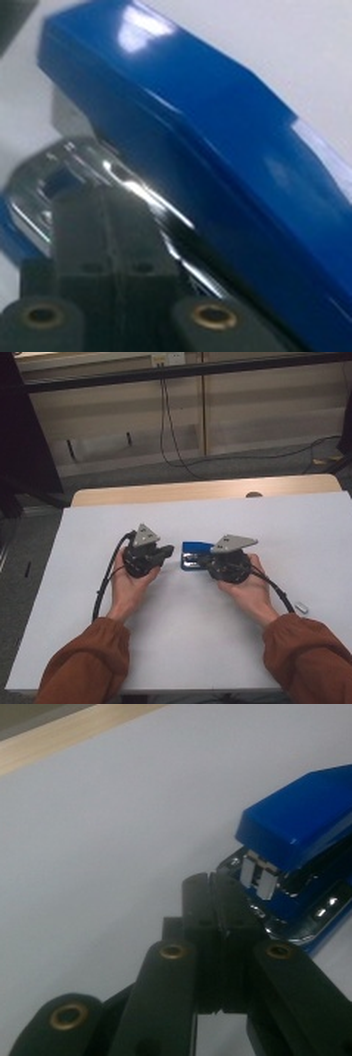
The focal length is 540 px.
[request] Out of the point at (316, 284) and the point at (99, 141), which is closer in? Reply in plain English.
[reply] Out of the point at (316, 284) and the point at (99, 141), closest to the camera is the point at (316, 284).
[request] From where this photo was taken, how far away is the stapler at (274, 198)? Roughly is fine. Reply in plain English.
[reply] The estimated depth of the stapler at (274, 198) from the camera is 10 cm.
[request] Estimate the camera's range to the point at (163, 33). Roughly is fine. Reply in plain English.
[reply] As far as I can tell, the point at (163, 33) is 11 cm from the camera.
[request] The point at (178, 40) — depth? Roughly is fine. Reply in plain English.
[reply] The point at (178, 40) is at a depth of 11 cm.
[request] From the point at (99, 141), how far is the point at (281, 294)? Roughly is fine. Reply in plain English.
[reply] The point at (281, 294) lies at a distance from the point at (99, 141) of about 5 cm.
